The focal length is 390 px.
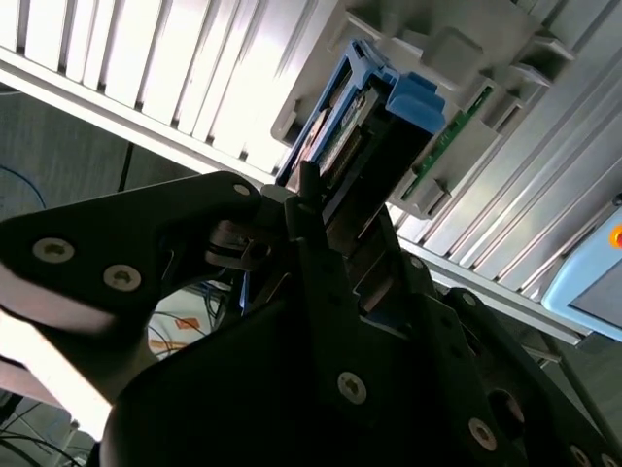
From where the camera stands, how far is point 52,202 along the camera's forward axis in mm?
1420

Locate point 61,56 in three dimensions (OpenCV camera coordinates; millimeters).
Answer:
(-249, -175, 381)

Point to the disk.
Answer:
(342,123)

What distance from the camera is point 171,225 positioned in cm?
8.9

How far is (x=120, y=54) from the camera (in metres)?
0.376

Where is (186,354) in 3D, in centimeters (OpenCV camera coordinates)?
(-2.2, 2.2, 6.7)

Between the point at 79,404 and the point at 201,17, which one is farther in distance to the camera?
the point at 201,17

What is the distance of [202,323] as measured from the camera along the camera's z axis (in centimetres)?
149.4

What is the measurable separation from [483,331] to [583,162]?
1.328 ft

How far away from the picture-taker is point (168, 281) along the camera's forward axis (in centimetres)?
9.8

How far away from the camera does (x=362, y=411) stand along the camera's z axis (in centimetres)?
6.5

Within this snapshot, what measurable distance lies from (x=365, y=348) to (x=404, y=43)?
13.41 inches

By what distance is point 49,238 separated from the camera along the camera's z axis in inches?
2.82

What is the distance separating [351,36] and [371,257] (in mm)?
285

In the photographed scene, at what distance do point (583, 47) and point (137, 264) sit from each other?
44.2 centimetres

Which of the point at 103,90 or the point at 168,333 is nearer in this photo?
the point at 103,90

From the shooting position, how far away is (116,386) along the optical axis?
6.6 centimetres

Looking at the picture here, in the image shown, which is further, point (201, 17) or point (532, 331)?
point (532, 331)
